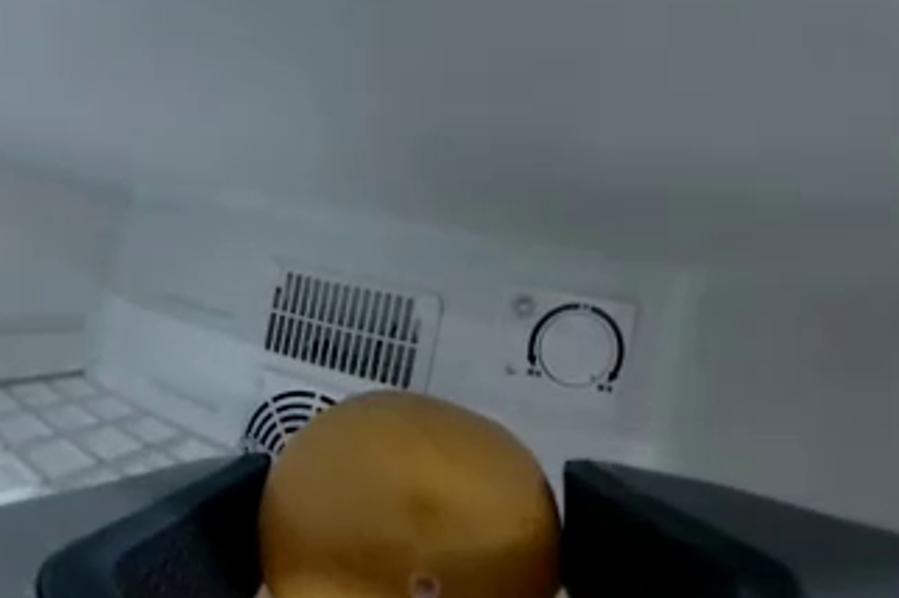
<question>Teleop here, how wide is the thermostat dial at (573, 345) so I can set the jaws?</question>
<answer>about 46 millimeters</answer>
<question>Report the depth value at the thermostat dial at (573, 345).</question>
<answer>about 190 millimeters</answer>
